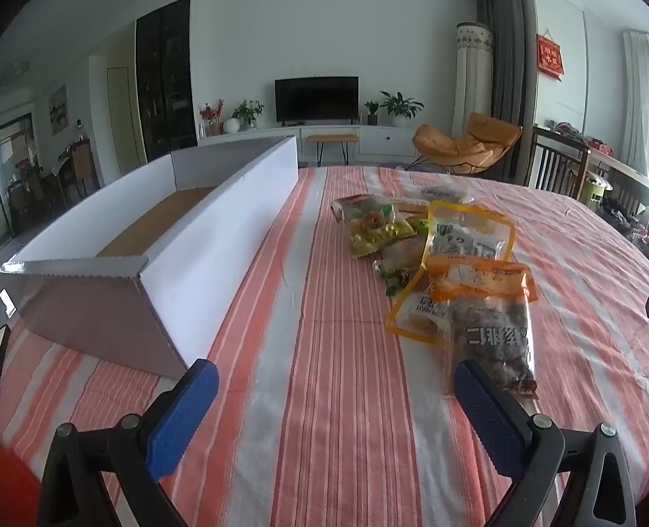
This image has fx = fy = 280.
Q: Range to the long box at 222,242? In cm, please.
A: 23
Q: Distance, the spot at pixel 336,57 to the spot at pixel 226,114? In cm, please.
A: 131
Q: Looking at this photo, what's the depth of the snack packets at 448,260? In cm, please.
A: 23
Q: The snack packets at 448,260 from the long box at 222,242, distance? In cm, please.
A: 20
